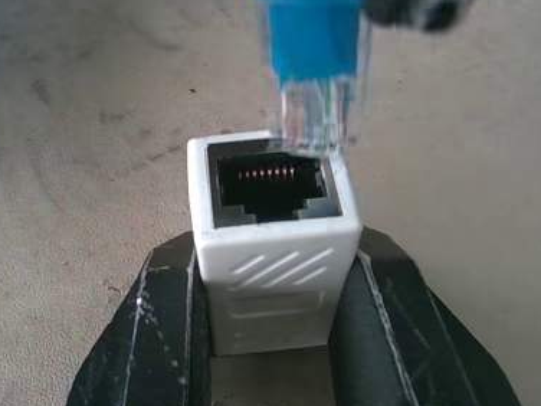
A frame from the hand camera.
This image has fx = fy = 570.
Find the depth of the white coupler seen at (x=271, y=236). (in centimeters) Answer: Roughly 7.2 centimeters.
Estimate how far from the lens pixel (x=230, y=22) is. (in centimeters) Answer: Roughly 13.4 centimeters.
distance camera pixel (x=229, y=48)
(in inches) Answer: Roughly 5.1 inches.
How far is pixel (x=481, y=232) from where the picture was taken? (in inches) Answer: Roughly 4.3 inches.
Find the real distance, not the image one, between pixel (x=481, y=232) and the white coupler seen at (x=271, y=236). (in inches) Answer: Roughly 2.1 inches.
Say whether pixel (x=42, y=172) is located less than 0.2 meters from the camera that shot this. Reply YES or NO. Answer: YES.
